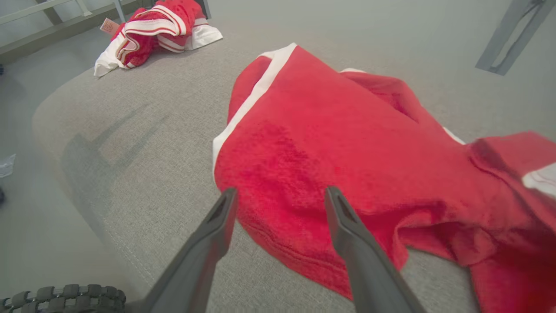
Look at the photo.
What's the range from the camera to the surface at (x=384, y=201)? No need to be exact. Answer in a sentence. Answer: Looking through the camera, the surface at (x=384, y=201) is about 5 in away.
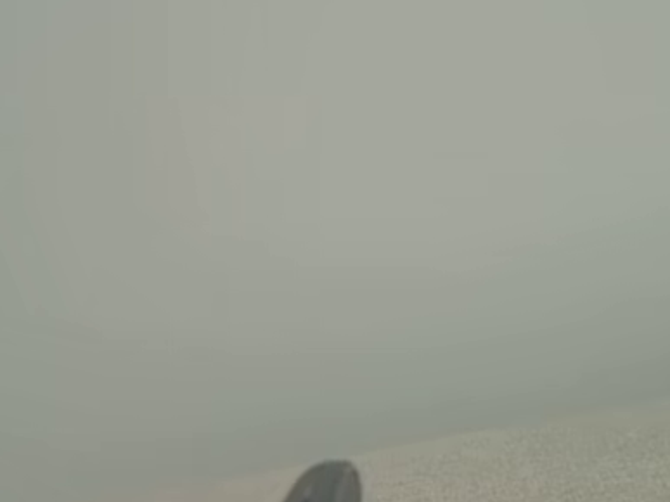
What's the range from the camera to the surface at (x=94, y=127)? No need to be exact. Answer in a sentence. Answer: Looking through the camera, the surface at (x=94, y=127) is about 27 in away.
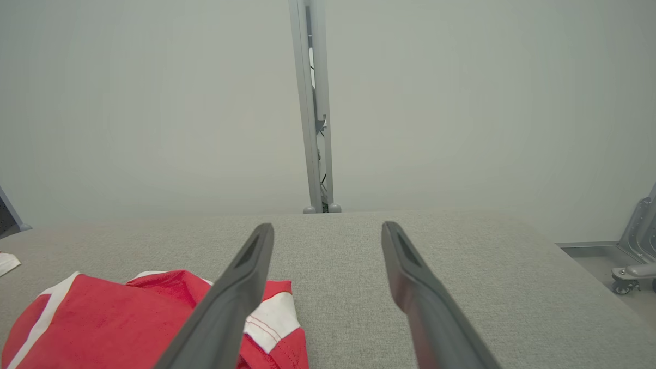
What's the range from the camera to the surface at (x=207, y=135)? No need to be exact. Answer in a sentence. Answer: Looking through the camera, the surface at (x=207, y=135) is about 29 in away.
